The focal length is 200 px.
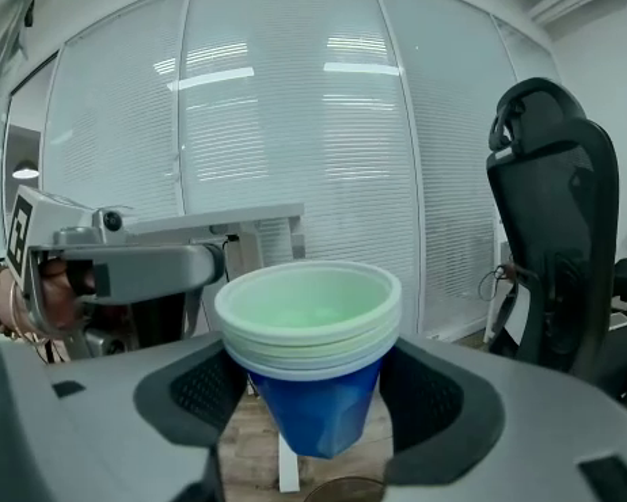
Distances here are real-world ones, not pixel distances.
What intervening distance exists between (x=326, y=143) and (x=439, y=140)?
0.597 metres

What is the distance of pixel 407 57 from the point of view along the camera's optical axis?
74.1 centimetres

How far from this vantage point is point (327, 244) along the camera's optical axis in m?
0.899

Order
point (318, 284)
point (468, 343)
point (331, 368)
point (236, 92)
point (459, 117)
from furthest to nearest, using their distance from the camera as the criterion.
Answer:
point (468, 343), point (459, 117), point (236, 92), point (318, 284), point (331, 368)

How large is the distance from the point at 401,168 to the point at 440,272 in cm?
58.7

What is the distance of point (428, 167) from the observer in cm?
87.5

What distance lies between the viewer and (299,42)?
0.688m

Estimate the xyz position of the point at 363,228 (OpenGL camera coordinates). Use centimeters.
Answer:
(22.4, 10.0, -90.2)

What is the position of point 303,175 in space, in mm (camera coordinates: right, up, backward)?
(-43, 321, -829)

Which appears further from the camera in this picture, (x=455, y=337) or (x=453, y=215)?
(x=455, y=337)

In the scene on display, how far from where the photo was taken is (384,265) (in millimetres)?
948

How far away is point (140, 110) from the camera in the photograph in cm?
67.2

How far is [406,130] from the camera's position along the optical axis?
0.827 metres

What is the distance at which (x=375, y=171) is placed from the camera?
33.66 inches

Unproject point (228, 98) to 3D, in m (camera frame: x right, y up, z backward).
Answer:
(-0.382, 0.676, -0.724)

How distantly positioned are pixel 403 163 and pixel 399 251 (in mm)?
422

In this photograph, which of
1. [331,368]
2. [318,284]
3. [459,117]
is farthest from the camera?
[459,117]

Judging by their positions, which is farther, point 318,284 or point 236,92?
point 236,92

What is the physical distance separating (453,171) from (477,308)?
0.876 metres

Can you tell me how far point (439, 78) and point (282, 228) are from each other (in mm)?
1178

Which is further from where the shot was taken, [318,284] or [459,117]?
[459,117]

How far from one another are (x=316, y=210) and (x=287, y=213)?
0.633 m

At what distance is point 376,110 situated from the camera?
795 millimetres
